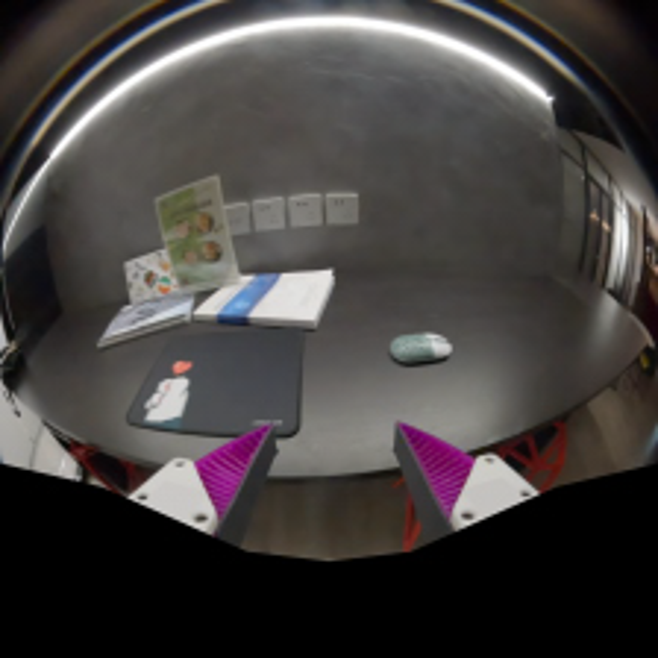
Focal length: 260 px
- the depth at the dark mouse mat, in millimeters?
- I'd say 387 mm.
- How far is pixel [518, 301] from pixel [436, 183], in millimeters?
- I'd say 419 mm.
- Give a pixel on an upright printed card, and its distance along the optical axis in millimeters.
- [195, 227], 580 mm
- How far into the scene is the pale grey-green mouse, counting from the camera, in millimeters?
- It's 403 mm away.
